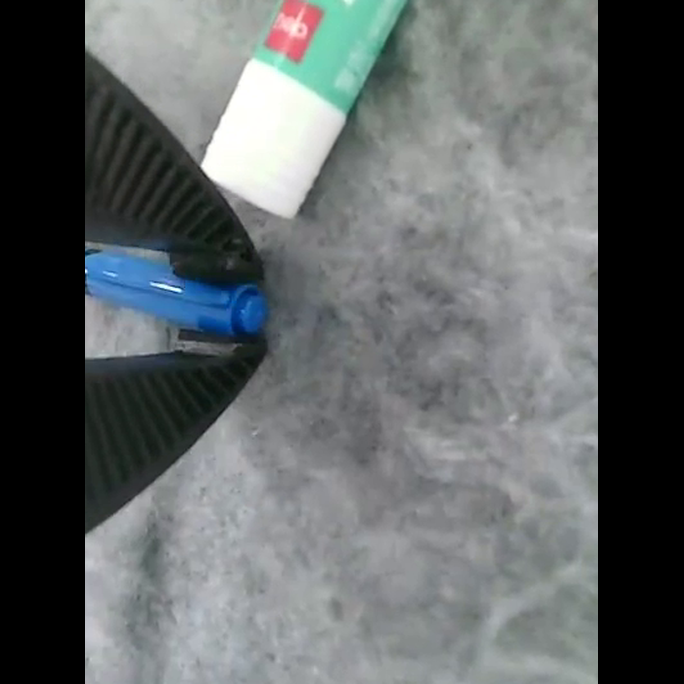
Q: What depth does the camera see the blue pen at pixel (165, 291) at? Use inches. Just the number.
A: 4.5
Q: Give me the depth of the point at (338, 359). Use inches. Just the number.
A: 4.3
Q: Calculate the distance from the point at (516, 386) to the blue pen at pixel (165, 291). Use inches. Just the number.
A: 2.7
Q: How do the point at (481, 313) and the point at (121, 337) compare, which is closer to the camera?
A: point at (481, 313)
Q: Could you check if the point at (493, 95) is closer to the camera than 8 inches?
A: yes
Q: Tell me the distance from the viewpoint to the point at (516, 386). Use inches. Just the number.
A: 3.9
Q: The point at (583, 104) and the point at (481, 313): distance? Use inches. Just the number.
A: 1.5
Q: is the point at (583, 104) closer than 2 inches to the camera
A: no
